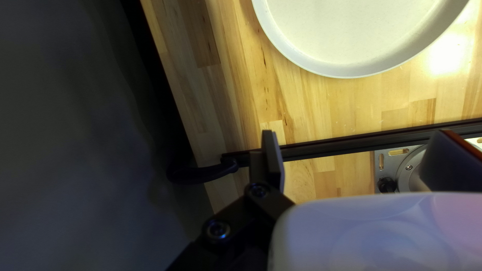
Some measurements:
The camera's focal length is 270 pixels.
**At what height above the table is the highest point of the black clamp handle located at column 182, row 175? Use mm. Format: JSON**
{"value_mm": 46}

